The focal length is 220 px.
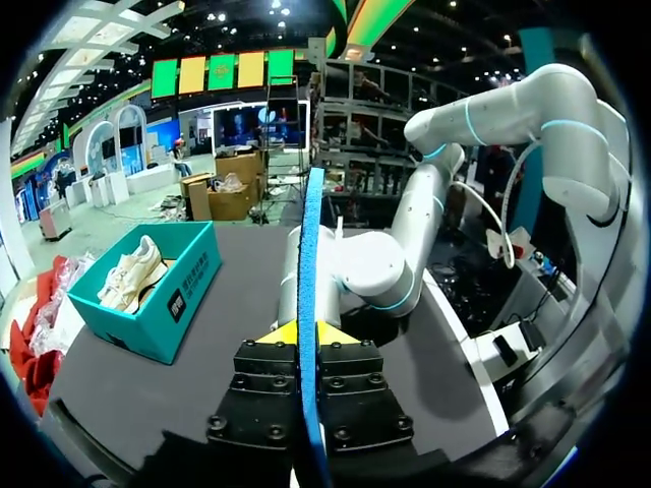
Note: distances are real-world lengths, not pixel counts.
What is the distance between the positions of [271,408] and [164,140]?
722.5cm

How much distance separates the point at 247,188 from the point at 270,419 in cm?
290.0

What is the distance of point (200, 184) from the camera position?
2.33 m

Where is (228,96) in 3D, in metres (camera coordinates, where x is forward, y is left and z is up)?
(4.941, 2.603, 4.336)

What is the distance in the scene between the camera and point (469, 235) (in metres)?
2.46

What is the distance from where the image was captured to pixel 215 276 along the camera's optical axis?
22.14 inches

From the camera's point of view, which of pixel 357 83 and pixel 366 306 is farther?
pixel 357 83

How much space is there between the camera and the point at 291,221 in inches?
108.83

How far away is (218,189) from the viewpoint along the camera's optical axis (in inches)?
98.22

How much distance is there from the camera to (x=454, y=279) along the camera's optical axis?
1632mm

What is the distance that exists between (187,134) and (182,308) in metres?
6.75

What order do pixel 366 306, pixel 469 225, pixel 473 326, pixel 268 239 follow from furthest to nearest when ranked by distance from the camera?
pixel 469 225, pixel 473 326, pixel 268 239, pixel 366 306

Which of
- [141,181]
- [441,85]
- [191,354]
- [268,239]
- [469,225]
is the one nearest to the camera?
[191,354]

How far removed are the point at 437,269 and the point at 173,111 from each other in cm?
763.3

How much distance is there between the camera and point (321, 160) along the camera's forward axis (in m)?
2.00

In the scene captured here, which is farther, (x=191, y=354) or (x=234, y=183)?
(x=234, y=183)

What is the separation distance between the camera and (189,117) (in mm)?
4830

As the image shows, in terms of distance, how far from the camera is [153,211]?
292.7cm

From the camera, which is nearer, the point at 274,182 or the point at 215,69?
the point at 274,182

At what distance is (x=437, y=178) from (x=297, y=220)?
245.8 centimetres

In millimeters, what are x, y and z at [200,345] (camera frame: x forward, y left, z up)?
(361, 236, -212)

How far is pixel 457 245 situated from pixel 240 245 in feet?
8.13

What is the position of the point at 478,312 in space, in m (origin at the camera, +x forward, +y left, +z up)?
(1.207, -1.214, -0.529)
